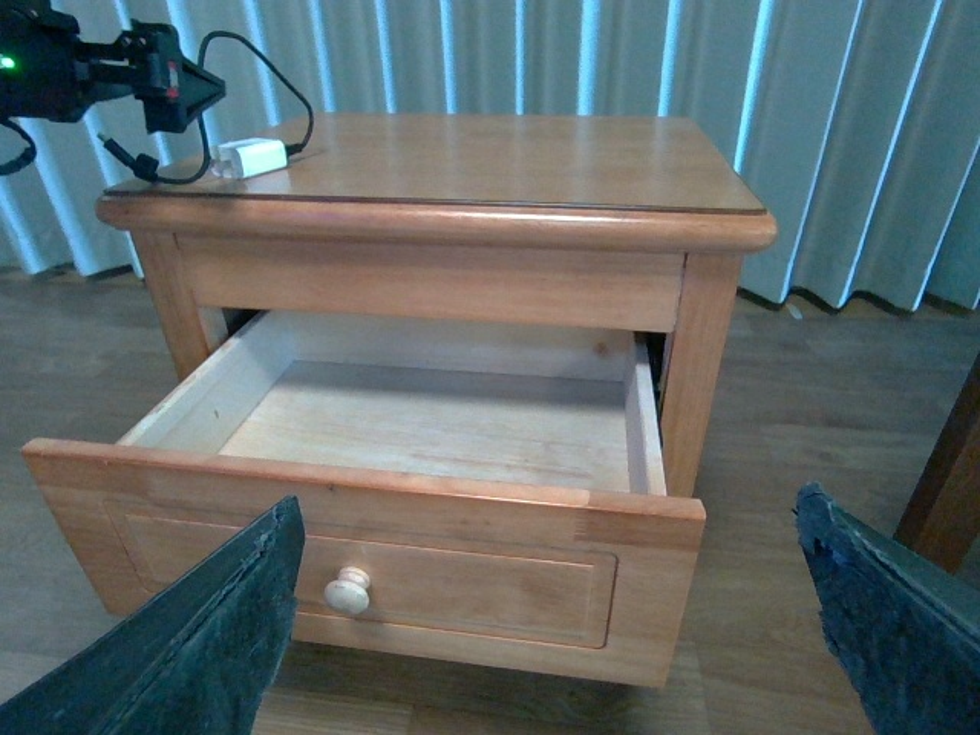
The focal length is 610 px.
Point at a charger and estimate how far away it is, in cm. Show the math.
Location: (253, 156)
Edges: (214, 164), (286, 151)
Span in the image = √((286 − 214)² + (164 − 151)²) = 73 px
Actual span ≈ 5.7 cm
Distance = focal length × actual span / span in the image = 610 × 5.7 / 73 = 47.6 cm
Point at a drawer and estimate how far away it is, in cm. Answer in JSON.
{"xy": [460, 574], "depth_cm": 33.1}
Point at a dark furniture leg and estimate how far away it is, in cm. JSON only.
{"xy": [951, 460], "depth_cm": 56.4}
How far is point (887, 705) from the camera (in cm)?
8.1
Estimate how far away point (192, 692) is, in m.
0.07
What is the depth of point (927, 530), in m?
0.60
